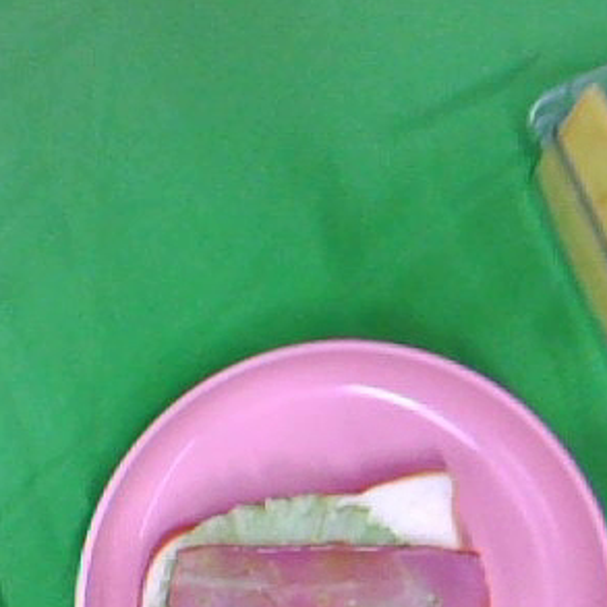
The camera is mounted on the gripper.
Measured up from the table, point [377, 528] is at 3cm.
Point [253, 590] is 3cm above the table.
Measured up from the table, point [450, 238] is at 0cm.
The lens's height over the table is 43cm.
